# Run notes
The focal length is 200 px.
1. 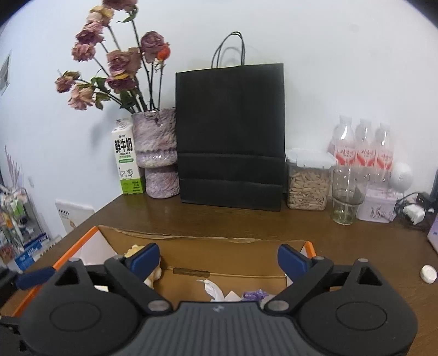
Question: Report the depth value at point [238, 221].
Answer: Estimated at 43.9 cm.

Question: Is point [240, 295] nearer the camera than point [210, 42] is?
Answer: yes

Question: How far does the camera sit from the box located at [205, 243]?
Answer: The camera is 27.0 cm from the box located at [205, 243].

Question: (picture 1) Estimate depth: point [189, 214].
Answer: Estimated at 47.5 cm.

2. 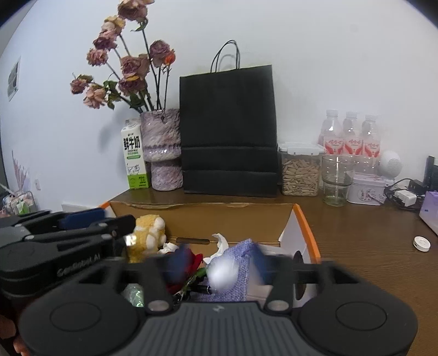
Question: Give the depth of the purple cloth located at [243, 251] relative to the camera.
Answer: Roughly 20.0 cm from the viewpoint.

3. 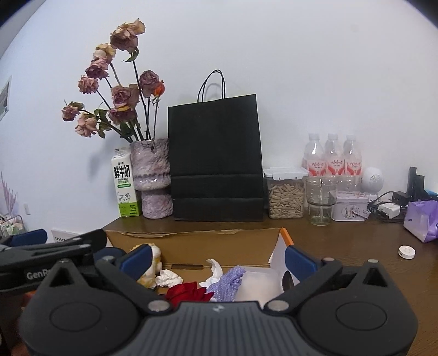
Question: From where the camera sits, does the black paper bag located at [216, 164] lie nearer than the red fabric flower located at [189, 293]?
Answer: no

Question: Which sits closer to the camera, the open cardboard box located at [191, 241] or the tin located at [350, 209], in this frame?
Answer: Going with the open cardboard box.

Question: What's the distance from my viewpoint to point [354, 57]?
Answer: Depth: 43.1 cm.

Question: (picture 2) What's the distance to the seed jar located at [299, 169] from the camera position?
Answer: It's roughly 46.9 cm from the lens.

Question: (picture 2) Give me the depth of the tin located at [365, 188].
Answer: Its depth is about 40.7 cm.

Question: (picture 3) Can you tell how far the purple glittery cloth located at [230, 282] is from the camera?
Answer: That's 21.0 cm.

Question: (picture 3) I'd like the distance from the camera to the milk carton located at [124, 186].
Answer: Its depth is about 62.1 cm.

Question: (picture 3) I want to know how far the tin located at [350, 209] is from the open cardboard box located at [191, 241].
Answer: I get 40.9 cm.

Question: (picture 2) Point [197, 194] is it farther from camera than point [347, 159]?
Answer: yes

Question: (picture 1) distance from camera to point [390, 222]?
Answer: It's 36.2 cm away.

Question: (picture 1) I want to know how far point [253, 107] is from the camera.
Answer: It's 38.5 cm away.

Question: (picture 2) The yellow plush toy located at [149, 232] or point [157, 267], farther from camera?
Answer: Looks like the yellow plush toy located at [149, 232].

